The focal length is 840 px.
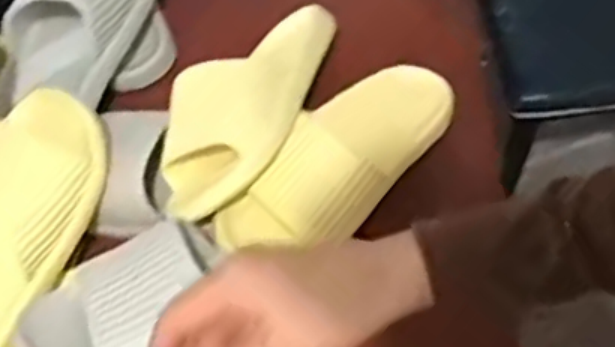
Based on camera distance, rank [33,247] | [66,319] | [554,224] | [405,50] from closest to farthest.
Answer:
[554,224] < [66,319] < [33,247] < [405,50]

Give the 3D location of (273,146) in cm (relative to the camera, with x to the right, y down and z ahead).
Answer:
(-2.5, -2.1, 63.7)

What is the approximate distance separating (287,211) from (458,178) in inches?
6.46

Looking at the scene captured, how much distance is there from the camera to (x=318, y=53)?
0.699m

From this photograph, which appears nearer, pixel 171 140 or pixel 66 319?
pixel 66 319

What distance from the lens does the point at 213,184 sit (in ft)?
2.079

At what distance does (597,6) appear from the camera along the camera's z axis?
63.90 inches

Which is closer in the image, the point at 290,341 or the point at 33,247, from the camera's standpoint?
the point at 290,341

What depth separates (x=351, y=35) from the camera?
74.3 cm

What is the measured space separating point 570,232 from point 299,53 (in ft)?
1.063

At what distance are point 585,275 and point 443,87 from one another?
31.5 centimetres

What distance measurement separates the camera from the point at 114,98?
77.4 centimetres

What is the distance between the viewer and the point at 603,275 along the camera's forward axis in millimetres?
428

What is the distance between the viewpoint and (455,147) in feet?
2.329

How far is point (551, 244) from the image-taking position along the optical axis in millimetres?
416

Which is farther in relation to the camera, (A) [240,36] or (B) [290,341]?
(A) [240,36]

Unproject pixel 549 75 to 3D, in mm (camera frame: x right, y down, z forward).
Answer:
(524, -211, 1788)

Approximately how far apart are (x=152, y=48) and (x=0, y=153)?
192mm

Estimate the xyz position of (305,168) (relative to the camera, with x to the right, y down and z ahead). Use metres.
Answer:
(-0.001, -0.003, 0.629)

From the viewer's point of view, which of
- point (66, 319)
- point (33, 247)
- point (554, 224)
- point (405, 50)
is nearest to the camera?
point (554, 224)

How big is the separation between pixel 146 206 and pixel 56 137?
0.287 feet

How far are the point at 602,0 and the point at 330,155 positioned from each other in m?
1.168

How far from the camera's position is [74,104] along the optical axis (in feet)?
2.190
